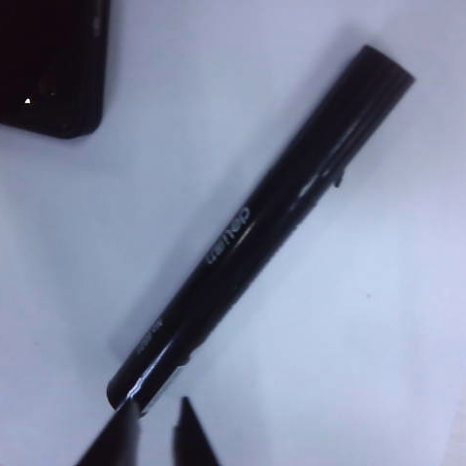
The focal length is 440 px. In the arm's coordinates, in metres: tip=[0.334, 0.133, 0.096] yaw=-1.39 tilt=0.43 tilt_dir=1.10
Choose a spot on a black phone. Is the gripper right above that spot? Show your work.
Black phone: at (19, 63)
Going straight down, the gripper lands at: (225, 313)
Gap right in the image: about -0.066 m
Gap up in the image: about 0.073 m
Image right, in the arm's axes = (cos(yaw), sin(yaw)) = (cos(-1.39), sin(-1.39)) = (0.180, -0.984)
Image up, in the arm's axes = (-sin(yaw), cos(yaw)) = (0.984, 0.180)
Move = gap right * image right + gap up * image up = -0.066 * (0.180, -0.984) + 0.073 * (0.984, 0.180) = (0.060, 0.078) m
New position = tip + move = (0.334, 0.133) + (0.060, 0.078) = (0.394, 0.211) m
Length of the move = sqrt(0.060^2 + 0.078^2) = 0.098 m
Lined up (within 0.02 m)? 0.098 >= 0.02, so no
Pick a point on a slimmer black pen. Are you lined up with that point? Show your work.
Slimmer black pen: at (372, 84)
Going straight down, the gripper lands at: (225, 313)
Gap right in the image: about 0.034 m
Gap up in the image: about 0.067 m
Image right, in the arm's axes = (cos(yaw), sin(yaw)) = (cos(-1.39), sin(-1.39)) = (0.180, -0.984)
Image up, in the arm's axes = (-sin(yaw), cos(yaw)) = (0.984, 0.180)
Move = gap right * image right + gap up * image up = 0.034 * (0.180, -0.984) + 0.067 * (0.984, 0.180) = (0.072, -0.021) m
New position = tip + move = (0.334, 0.133) + (0.072, -0.021) = (0.406, 0.112) m
Length of the move = sqrt(0.072^2 + (-0.021)^2) = 0.075 m
Lined up (within 0.02 m)? 0.075 >= 0.02, so no
